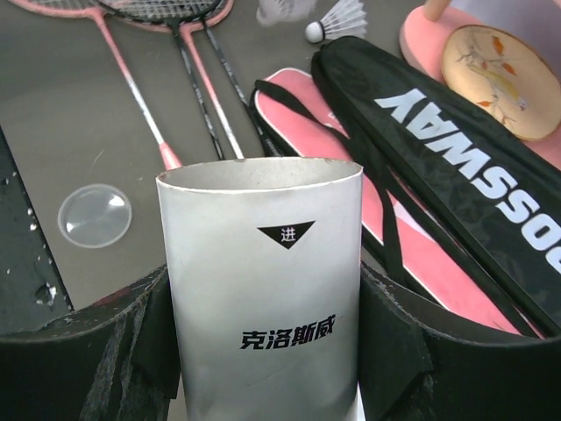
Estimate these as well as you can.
1. Compare the depth of the point at <313, 54> and the open white tube near <264, 219>. Which is farther?
The point at <313, 54>.
2. Determine the distance from the open white tube near <264, 219> to the point at <110, 180>. No need to be exact.
33 cm.
3. distance from camera to the point at <447, 98>? No need to be exact.
43 cm.
4. Estimate the camera's range to the point at <171, 103>. No need to be exact.
40 cm.
5. Taking 22 cm as the threshold, is the point at <110, 180> beyond it from the camera?
Yes.
